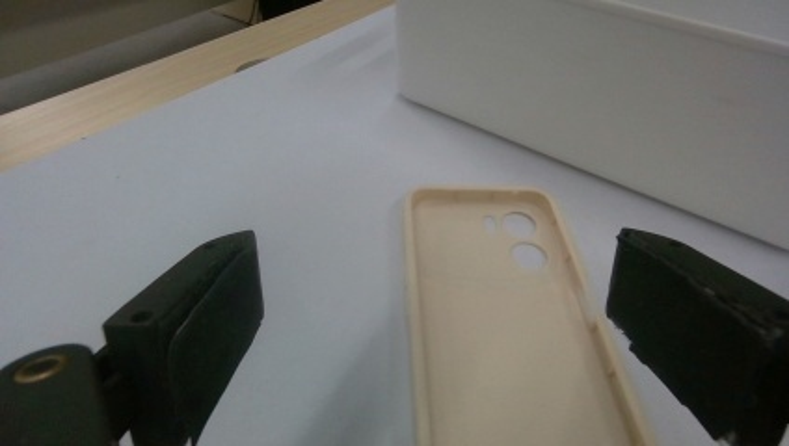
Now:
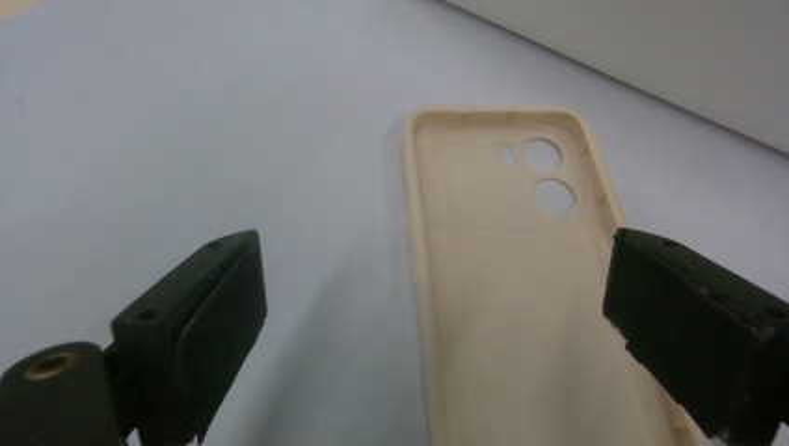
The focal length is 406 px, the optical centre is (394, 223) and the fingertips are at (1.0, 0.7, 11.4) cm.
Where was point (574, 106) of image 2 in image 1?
[544, 187]
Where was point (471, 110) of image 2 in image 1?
[460, 188]
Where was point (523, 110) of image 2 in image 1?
[502, 189]
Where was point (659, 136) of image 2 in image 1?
[619, 213]
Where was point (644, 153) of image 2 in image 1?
[606, 225]
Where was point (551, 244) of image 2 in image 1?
[526, 293]
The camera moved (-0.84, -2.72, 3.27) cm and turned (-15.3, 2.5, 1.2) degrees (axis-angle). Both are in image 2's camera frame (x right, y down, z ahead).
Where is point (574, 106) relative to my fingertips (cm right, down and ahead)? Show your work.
Match in image 1: (544, 187)
Lens distortion: small
Without the rotation = (544, 187) rotated by (15.3, -2.5, -1.2) degrees = (531, 71)
Shift in x = 531 − 574 = -43 px
Pixels from centre = 531 − 394 = 137 px
Depth = (focal length × move right − pixels from centre × move ahead) / shift = (406 × (-0.84) − 137 × 3.27) / (-43) = (-341.04 − 447.99) / (-43) = -789.03 / (-43) = 18.3 cm
Right of the camera = (x − centre x) × depth / focal length = (574 − 394) × 18.3 / 406 = 8.1 cm
Down from the camera = (y − centre y) × depth / focal length = (106 − 223) × 18.3 / 406 = -5.3 cm
From the fingertips = (right, down, depth) − fingertips = (8.1, -5.3, 18.3) − (1.0, 0.7, 11.4) = (7.1, -6.0, 6.9) cm
Between the fingers? no
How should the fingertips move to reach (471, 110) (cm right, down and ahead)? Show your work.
Match in image 1: (460, 188)
Lens distortion: small
Without the rotation = (460, 188) rotated by (15.3, -2.5, -1.2) degrees = (443, 73)
Shift in y = 73 − 110 = -37 px
Pixels from centre = 73 − 223 = -150 px
Depth = (focal length × move down − pixels from centre × move ahead) / shift = (406 × (-2.72) − (-150) × 3.27) / (-37) = (-1104.32 − (-490.5)) / (-37) = -613.82 / (-37) = 16.6 cm
Right of the camera = (x − centre x) × depth / focal length = (471 − 394) × 16.6 / 406 = 3.1 cm
Down from the camera = (y − centre y) × depth / focal length = (110 − 223) × 16.6 / 406 = -4.6 cm
From the fingertips = (right, down, depth) − fingertips = (3.1, -4.6, 16.6) − (1.0, 0.7, 11.4) = (2.1, -5.3, 5.2) cm
Between the fingers? no
